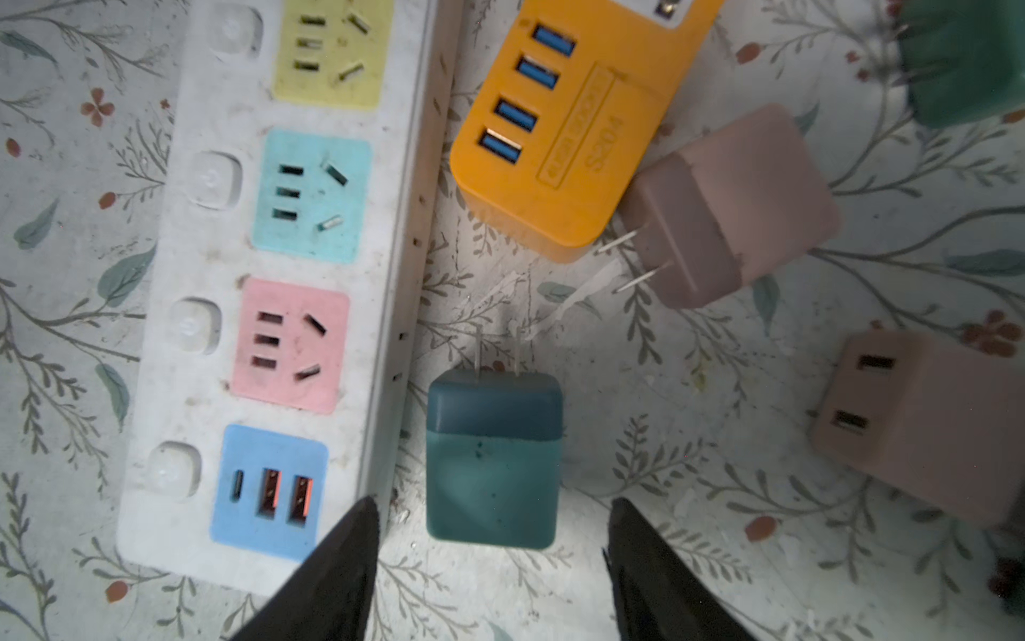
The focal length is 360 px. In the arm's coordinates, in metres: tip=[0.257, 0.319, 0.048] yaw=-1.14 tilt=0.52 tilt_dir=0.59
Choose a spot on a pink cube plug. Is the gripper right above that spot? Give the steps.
Pink cube plug: pixel (732, 204)
Going straight down, the gripper lands at: (501, 500)
Gap right in the picture ≈ 0.064 m
Gap up in the picture ≈ 0.080 m
Picture right, in the arm's axes = (cos(yaw), sin(yaw)) = (cos(-1.14), sin(-1.14)) = (0.418, -0.909)
Picture up, in the arm's axes = (-sin(yaw), cos(yaw)) = (0.909, 0.418)
Move = gap right × picture right + gap up × picture up = 0.064 × (0.418, -0.909) + 0.080 × (0.909, 0.418) = (0.099, -0.025) m
Goal = tip + move = (0.257, 0.319) + (0.099, -0.025) = (0.356, 0.294) m
Distance to move = √(0.099² + (-0.025)²) = 0.102 m
Lined up (within 0.02 m)? 0.102 ≥ 0.02, so no
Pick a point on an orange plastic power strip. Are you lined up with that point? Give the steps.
Orange plastic power strip: pixel (553, 140)
Going straight down, the gripper lands at: (501, 500)
Gap right in the picture ≈ 0.015 m
Gap up in the picture ≈ 0.097 m
Picture right, in the arm's axes = (cos(yaw), sin(yaw)) = (cos(-1.14), sin(-1.14)) = (0.418, -0.909)
Picture up, in the arm's axes = (-sin(yaw), cos(yaw)) = (0.909, 0.418)
Move = gap right × picture right + gap up × picture up = 0.015 × (0.418, -0.909) + 0.097 × (0.909, 0.418) = (0.094, 0.027) m
Goal = tip + move = (0.257, 0.319) + (0.094, 0.027) = (0.351, 0.346) m
Distance to move = √(0.094² + 0.027²) = 0.098 m
Lined up (within 0.02 m)? 0.098 ≥ 0.02, so no
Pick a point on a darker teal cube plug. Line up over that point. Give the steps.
Darker teal cube plug: pixel (493, 460)
Going straight down, the gripper lands at: (501, 500)
Gap right in the picture ≈ -0.002 m
Gap up in the picture ≈ 0.011 m
Picture right, in the arm's axes = (cos(yaw), sin(yaw)) = (cos(-1.14), sin(-1.14)) = (0.418, -0.909)
Picture up, in the arm's axes = (-sin(yaw), cos(yaw)) = (0.909, 0.418)
Move = gap right × picture right + gap up × picture up = -0.002 × (0.418, -0.909) + 0.011 × (0.909, 0.418) = (0.009, 0.006) m
Goal = tip + move = (0.257, 0.319) + (0.009, 0.006) = (0.266, 0.325) m
Distance to move = √(0.009² + 0.006²) = 0.011 m
Lined up already (within 0.02 m)? 0.011 < 0.02, so yes
